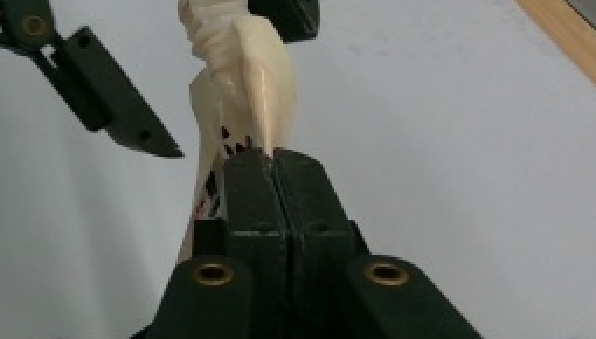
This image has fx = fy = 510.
Input: How far is pixel column 202, row 15 located from pixel column 57, row 188? Answer in m.
Output: 0.216 metres
Input: How far is pixel column 183, row 230 located from the cream spouted pouch at column 244, row 82? Answer in m.
Output: 0.197 metres
Input: How far is pixel column 480, row 57 located from pixel column 169, row 66? Answer in m.
Output: 0.252 metres
Input: How far is pixel column 428, row 197 located from pixel column 185, row 120? Answer in m.
Output: 0.165 metres
Input: Which is the more distant of the cream spouted pouch at column 244, row 82 and pixel column 183, row 230?
Output: Pixel column 183, row 230
Input: Which one is less deep in the scene, pixel column 480, row 57 or pixel column 202, row 15?
Output: Pixel column 202, row 15
Input: nearer the camera? pixel column 57, row 188 or pixel column 428, row 197
Output: Pixel column 57, row 188
Input: What distance is pixel column 185, row 120 from the camera at? Answer in m.
Output: 0.330 metres
